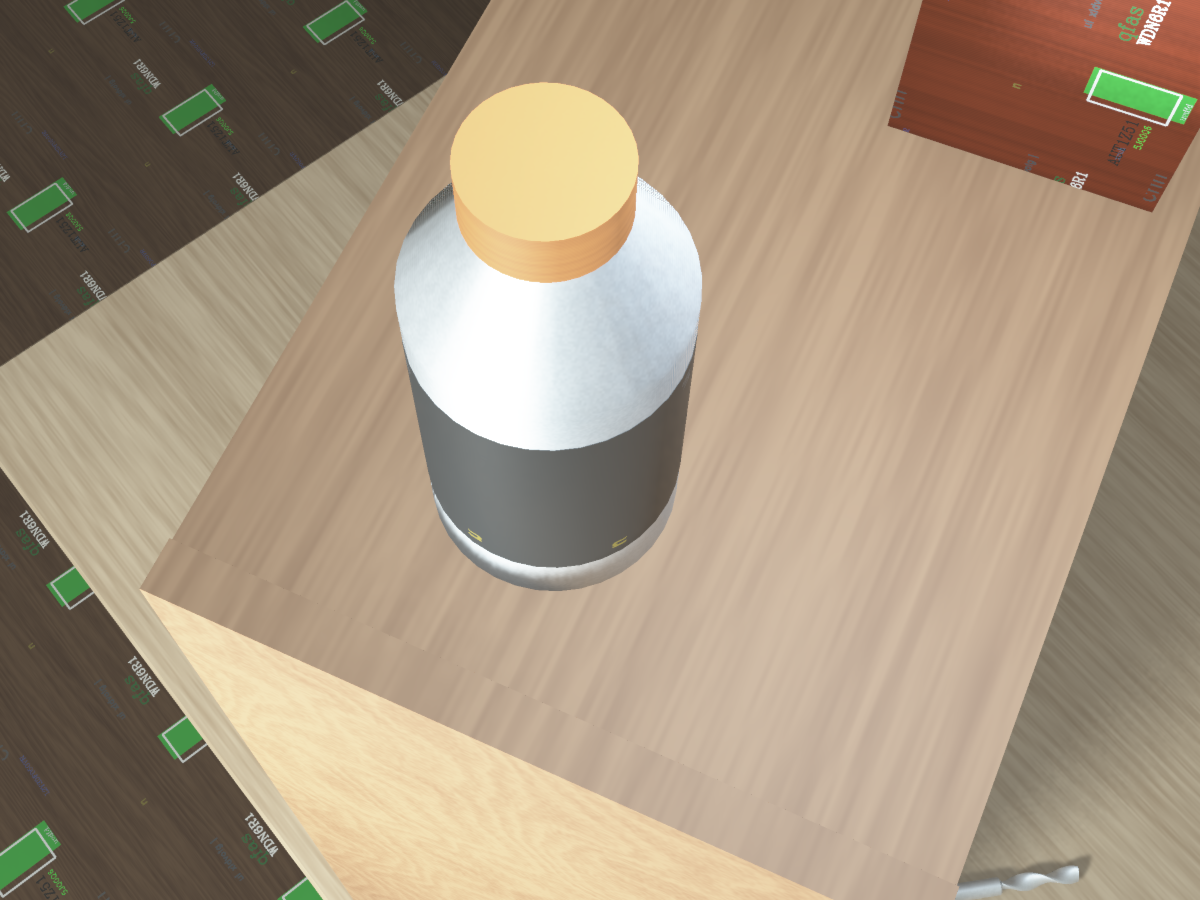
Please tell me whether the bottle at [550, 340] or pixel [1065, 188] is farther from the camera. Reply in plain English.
It's pixel [1065, 188].
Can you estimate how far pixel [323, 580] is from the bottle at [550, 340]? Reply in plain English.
Straight line: 11.4 cm.
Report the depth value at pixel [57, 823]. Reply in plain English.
Around 187.8 cm.
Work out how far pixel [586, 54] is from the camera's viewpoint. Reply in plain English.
Roughly 43.8 cm from the viewpoint.
